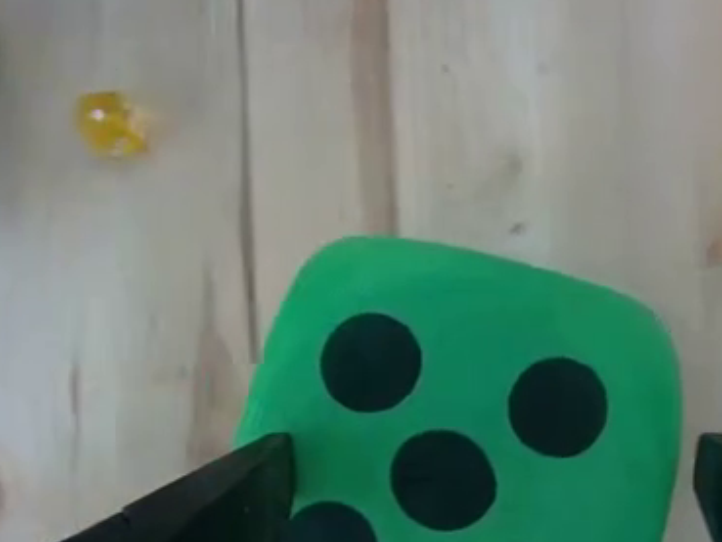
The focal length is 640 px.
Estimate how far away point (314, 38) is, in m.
0.19
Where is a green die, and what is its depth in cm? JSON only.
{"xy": [468, 378], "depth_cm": 10.6}
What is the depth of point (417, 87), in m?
0.19
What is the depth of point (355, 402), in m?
0.11
